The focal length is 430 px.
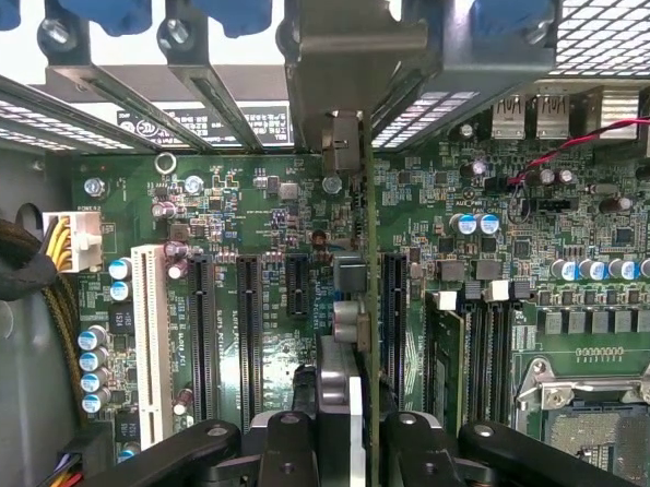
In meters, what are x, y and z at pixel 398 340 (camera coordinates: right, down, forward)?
(0.031, 0.041, 0.182)

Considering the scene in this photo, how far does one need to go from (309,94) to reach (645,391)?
8.00 inches

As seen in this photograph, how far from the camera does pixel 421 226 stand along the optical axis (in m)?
0.19

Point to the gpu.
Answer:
[367, 311]

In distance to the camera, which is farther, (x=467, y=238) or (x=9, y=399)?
(x=467, y=238)

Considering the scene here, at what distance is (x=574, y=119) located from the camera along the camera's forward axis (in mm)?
172

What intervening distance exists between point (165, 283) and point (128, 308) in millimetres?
19

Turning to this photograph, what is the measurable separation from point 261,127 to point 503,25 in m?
0.08

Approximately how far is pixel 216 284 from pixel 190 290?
0.037 feet

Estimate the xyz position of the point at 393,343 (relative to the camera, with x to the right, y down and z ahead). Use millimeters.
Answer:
(29, 42, 182)

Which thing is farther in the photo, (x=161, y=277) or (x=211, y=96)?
(x=161, y=277)

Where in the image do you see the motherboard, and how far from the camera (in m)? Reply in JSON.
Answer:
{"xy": [262, 212], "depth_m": 0.183}

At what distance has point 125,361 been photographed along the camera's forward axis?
7.23 inches

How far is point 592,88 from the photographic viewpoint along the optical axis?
157mm

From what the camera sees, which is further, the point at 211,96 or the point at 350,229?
the point at 350,229

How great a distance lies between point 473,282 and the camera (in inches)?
6.80

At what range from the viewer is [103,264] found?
18.0 centimetres

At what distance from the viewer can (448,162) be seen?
0.608 ft

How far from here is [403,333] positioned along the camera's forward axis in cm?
18.3
